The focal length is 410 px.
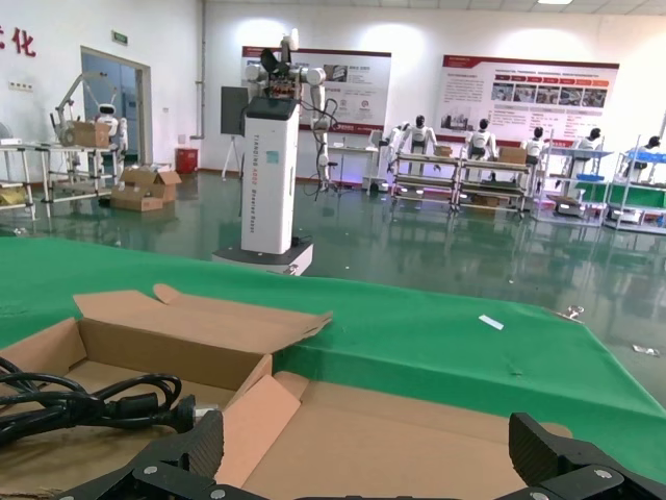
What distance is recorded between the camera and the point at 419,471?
349 millimetres

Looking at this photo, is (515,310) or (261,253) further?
(261,253)

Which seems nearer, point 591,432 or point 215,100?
point 591,432

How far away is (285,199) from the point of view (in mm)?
2596

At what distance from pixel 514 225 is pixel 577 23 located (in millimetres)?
3108

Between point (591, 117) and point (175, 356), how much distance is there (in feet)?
22.807

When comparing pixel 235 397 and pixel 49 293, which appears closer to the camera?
pixel 235 397

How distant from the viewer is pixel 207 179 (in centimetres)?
676.1

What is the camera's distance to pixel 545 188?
19.134 ft

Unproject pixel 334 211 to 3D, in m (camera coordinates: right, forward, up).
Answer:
(-0.008, 5.177, 0.512)

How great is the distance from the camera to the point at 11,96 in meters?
4.396

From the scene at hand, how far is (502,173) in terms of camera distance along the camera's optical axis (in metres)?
5.838

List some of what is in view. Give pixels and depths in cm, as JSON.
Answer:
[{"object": "plug", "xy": [183, 415], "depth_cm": 36.8}]

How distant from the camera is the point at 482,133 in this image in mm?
5867

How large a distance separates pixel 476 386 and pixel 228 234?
3738 mm

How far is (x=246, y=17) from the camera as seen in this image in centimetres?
636.4

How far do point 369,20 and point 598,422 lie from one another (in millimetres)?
6716

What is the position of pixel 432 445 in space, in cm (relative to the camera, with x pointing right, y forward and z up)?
(9.2, 38.4, -18.2)
